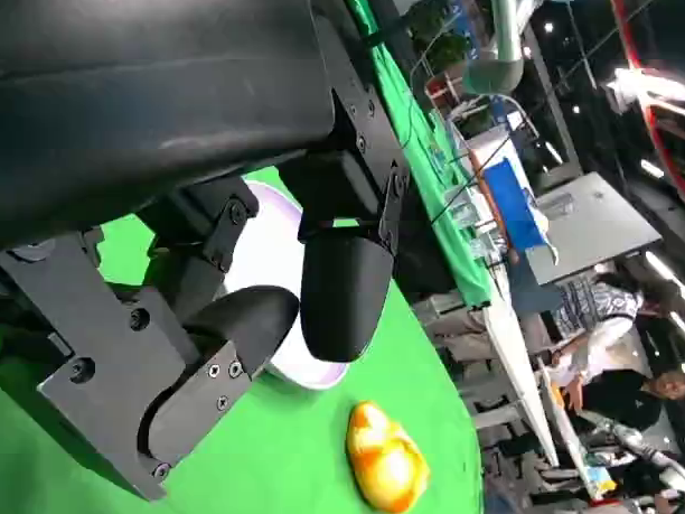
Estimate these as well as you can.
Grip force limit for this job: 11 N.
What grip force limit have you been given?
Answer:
11 N
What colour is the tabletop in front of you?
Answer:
Bright green
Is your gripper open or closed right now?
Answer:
Your gripper looks nearly closed, with only a small gap between its fingertips.
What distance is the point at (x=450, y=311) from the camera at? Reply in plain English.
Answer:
Depth: 43.4 inches.
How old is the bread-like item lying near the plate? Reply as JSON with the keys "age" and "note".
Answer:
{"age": null, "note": "The photo can't show how old it is."}
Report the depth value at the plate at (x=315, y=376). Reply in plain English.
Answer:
15.2 inches or so.
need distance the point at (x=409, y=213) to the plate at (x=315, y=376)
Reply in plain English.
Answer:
Just about 26.9 inches.
